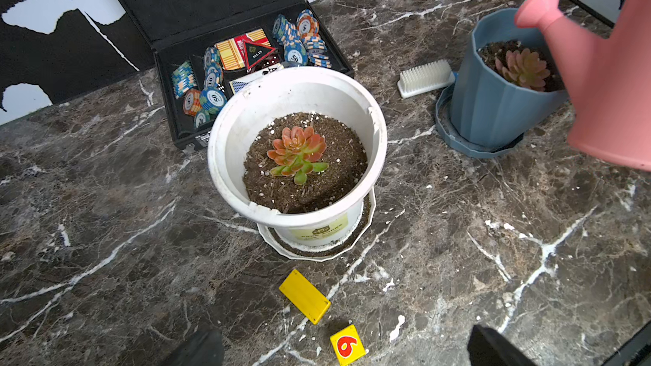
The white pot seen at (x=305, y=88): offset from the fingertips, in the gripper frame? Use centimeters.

Left by 4.2 cm; up by 5.4 cm; forward by 24.0 cm

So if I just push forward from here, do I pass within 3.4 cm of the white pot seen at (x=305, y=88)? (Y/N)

N

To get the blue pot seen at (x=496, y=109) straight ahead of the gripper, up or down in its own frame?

Up

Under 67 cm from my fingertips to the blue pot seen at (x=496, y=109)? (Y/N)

Y

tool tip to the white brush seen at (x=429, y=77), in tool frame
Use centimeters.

Right by 13.6 cm; up by 5.4 cm; forward by 38.5 cm

